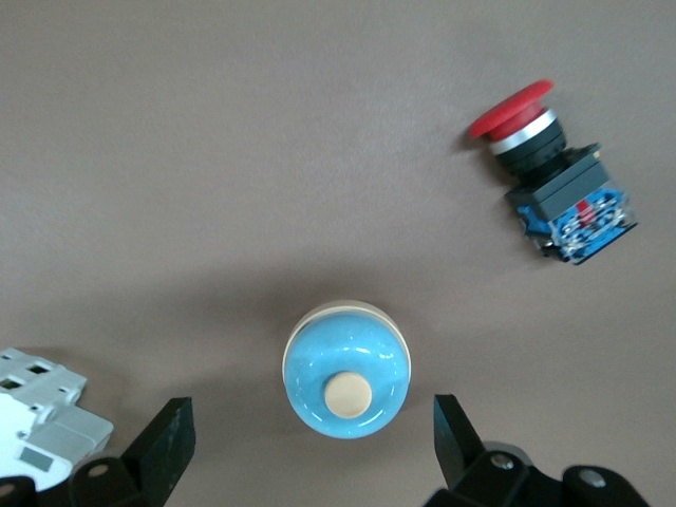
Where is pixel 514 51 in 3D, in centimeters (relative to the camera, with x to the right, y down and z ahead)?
(8.5, -9.9, 19.7)

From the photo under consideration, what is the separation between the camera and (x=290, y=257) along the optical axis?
20.7 cm

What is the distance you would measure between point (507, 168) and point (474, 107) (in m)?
0.04

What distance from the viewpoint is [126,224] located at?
0.668ft

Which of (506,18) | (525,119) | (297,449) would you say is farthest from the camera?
(297,449)

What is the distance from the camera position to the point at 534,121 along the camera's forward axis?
6.68 inches

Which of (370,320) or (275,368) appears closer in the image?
(370,320)

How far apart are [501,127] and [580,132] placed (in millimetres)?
57

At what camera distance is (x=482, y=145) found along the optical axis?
0.662 feet

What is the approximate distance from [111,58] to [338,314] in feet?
0.54

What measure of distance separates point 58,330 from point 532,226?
0.800 feet

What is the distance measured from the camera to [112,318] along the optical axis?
8.22 inches

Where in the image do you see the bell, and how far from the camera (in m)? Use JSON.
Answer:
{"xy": [348, 381], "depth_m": 0.171}

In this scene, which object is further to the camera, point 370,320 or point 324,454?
point 324,454

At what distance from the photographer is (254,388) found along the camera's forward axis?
214mm

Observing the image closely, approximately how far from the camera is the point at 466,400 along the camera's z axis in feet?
0.71

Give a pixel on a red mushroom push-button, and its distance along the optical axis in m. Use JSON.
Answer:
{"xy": [539, 179], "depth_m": 0.181}

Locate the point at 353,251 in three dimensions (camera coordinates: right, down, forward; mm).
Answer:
(7, -2, 207)

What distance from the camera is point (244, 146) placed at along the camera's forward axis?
0.658ft
